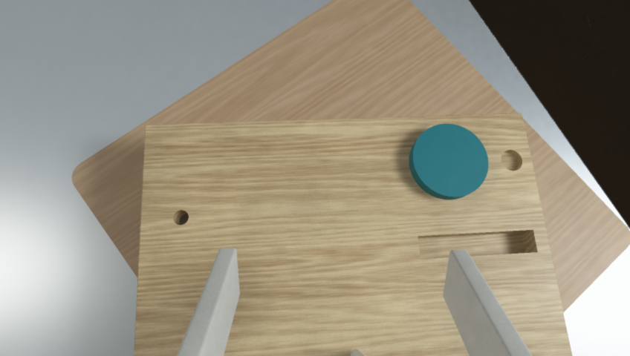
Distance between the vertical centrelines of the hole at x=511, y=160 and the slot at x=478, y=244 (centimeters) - 5 cm
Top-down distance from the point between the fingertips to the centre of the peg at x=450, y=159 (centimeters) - 9 cm
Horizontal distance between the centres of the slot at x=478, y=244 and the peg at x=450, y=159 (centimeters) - 5 cm
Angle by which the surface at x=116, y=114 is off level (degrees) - 0°
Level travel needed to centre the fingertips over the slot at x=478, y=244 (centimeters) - 8 cm
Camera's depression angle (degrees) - 74°
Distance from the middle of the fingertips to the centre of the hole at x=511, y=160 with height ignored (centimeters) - 13 cm
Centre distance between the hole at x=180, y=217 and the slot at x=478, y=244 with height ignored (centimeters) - 16 cm
